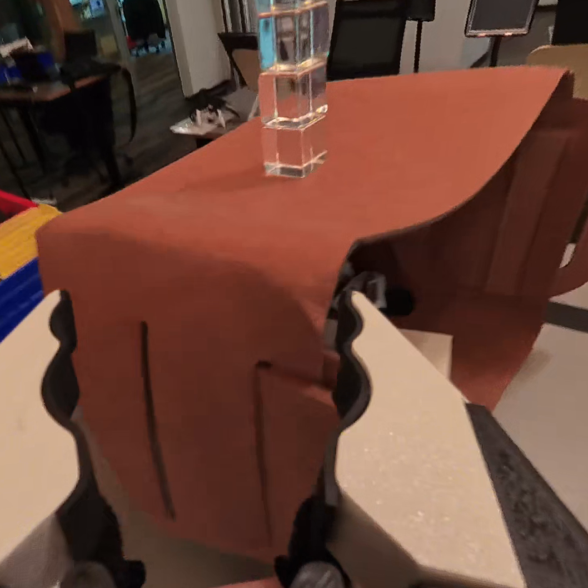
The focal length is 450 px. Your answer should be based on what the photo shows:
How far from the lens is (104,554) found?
0.37m

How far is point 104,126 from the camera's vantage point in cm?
358.2

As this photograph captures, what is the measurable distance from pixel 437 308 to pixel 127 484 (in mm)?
460

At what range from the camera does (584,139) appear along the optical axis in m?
0.49

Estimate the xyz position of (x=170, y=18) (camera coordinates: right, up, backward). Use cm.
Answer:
(-141.0, 295.1, -499.9)

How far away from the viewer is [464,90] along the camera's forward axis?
1.463ft

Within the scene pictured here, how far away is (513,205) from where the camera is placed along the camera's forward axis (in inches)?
21.33

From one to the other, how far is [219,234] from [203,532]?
24.7 centimetres

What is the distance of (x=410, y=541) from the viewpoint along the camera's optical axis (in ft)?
0.21

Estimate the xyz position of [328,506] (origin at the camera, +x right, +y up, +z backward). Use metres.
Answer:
(0.005, -0.034, -0.070)

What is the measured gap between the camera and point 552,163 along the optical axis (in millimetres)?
512

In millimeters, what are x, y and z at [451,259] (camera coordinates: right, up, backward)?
(181, 37, -604)

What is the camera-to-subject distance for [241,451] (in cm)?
26.6

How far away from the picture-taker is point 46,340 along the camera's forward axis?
0.10 metres
